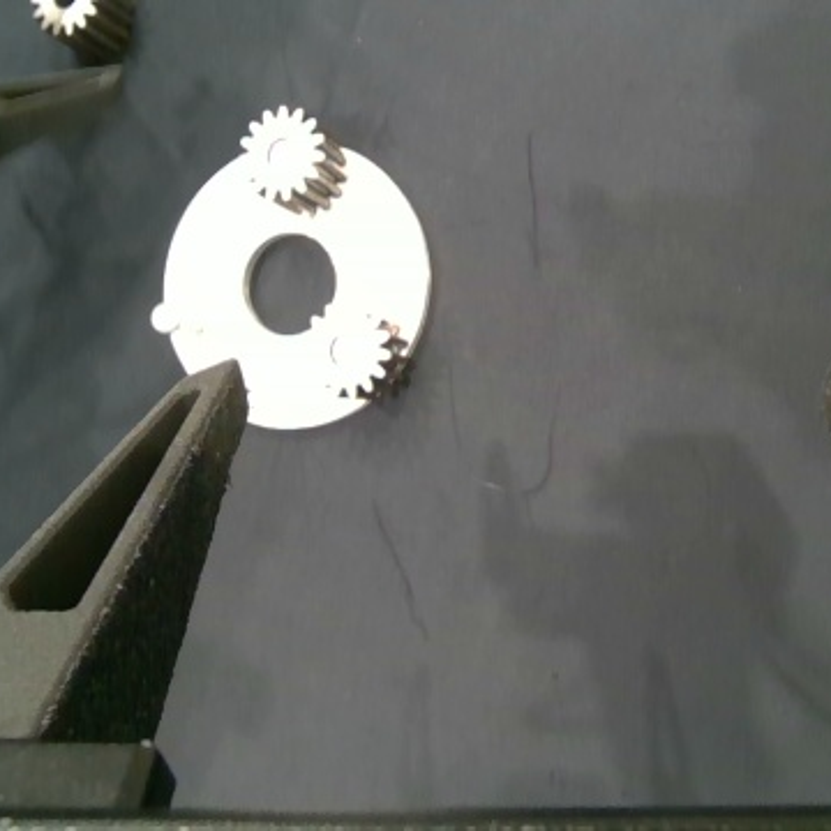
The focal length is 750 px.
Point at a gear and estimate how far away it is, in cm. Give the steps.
Location: (298, 160)
Edges: (258, 121), (329, 206)
Apparent size = √((329 - 258)² + (206 - 121)²) = 111 px
Actual size ≈ 4.7 cm
Distance = focal length · actual size / apparent size = 750 · 4.7 / 111 = 31.8 cm
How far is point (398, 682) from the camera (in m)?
0.352
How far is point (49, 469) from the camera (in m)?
0.402
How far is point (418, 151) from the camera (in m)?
0.351
